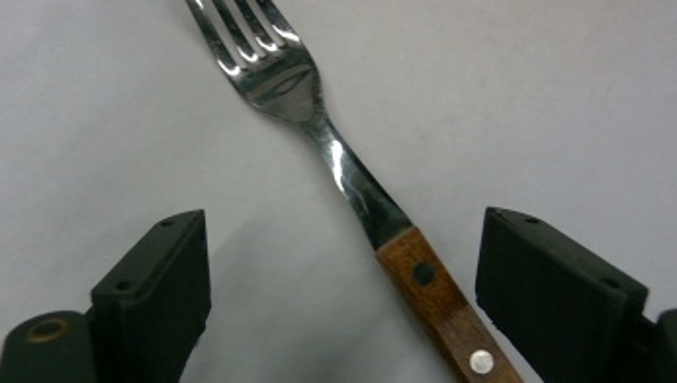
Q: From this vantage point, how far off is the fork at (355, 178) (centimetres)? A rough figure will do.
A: 12 cm
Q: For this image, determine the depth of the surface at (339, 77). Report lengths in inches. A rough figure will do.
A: 5 in
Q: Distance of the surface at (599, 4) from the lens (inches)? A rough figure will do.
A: 6 in
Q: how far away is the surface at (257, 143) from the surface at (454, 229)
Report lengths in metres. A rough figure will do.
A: 0.06 m
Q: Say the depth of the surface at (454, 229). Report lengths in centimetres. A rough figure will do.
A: 12 cm
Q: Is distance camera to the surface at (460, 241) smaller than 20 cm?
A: yes
